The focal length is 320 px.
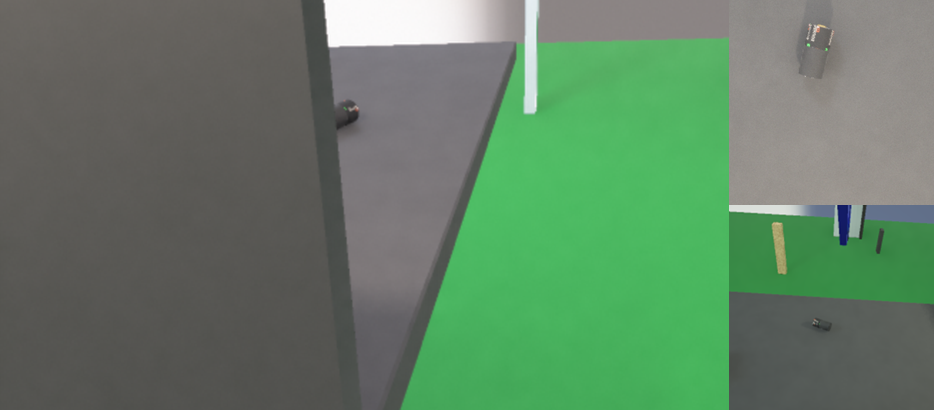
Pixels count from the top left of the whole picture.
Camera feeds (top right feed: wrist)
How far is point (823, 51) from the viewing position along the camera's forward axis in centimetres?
31.8

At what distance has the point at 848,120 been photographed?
361mm

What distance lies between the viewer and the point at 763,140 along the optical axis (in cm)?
35.8

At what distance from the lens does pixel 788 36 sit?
1.100 feet

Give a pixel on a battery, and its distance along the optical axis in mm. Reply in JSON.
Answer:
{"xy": [816, 51], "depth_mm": 315}

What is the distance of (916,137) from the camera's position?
372 mm

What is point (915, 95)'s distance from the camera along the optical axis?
361 millimetres

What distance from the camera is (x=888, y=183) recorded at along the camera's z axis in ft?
1.256
